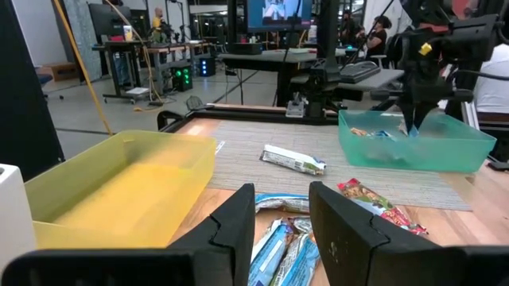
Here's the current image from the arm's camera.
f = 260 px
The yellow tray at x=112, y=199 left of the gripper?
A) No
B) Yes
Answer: B)
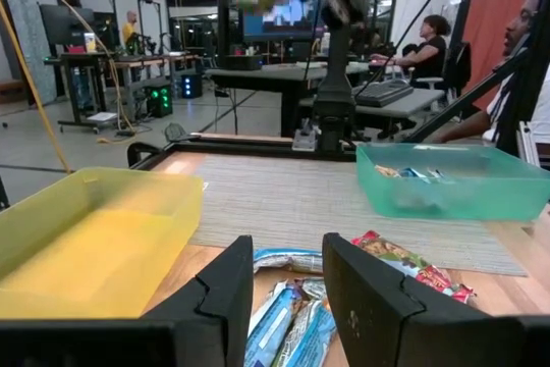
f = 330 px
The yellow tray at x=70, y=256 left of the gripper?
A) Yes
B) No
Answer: A)
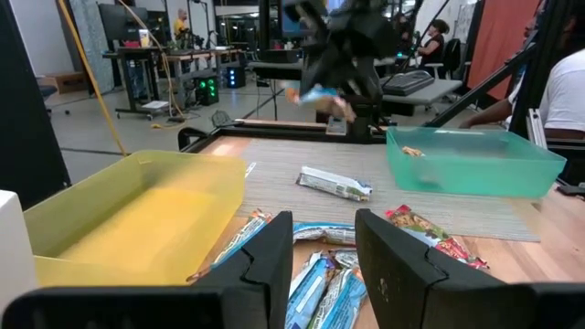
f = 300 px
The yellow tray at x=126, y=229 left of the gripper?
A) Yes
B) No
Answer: A)
